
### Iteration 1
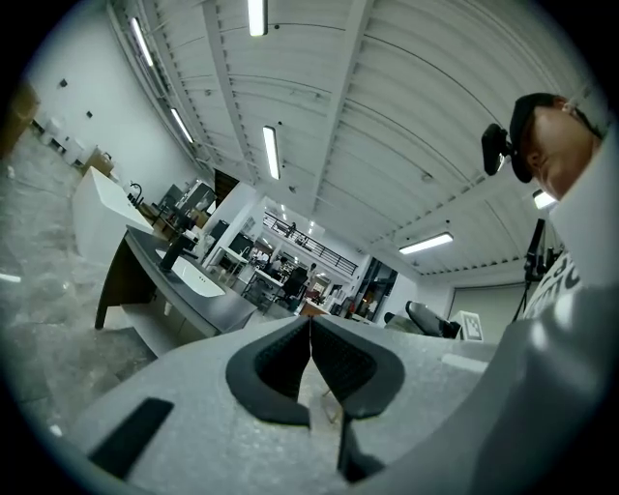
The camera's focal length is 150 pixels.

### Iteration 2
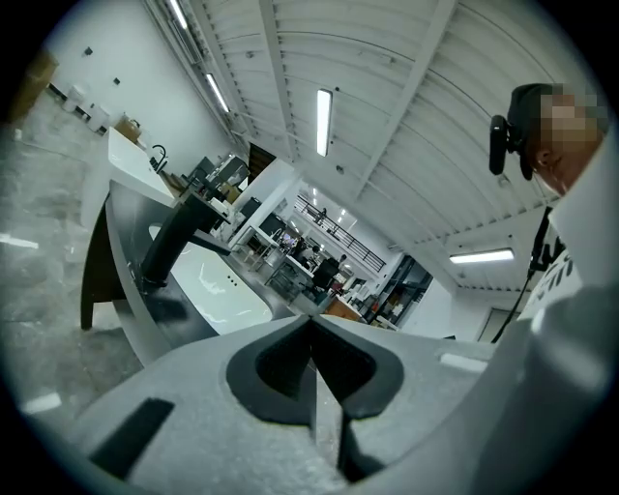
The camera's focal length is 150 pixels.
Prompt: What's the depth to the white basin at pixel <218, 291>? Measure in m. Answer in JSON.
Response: {"result_m": 0.45}

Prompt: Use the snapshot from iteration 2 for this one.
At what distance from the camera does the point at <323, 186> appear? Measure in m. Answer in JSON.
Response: {"result_m": 3.52}

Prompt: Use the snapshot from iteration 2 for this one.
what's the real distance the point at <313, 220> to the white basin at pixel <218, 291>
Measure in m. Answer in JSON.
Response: {"result_m": 4.63}

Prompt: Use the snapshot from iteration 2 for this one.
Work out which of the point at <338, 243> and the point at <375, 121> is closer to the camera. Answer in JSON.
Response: {"result": "point at <375, 121>"}

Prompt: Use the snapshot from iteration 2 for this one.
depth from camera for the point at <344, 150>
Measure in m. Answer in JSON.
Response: {"result_m": 2.38}

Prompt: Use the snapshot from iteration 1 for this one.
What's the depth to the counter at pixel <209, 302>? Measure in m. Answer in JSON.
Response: {"result_m": 0.55}

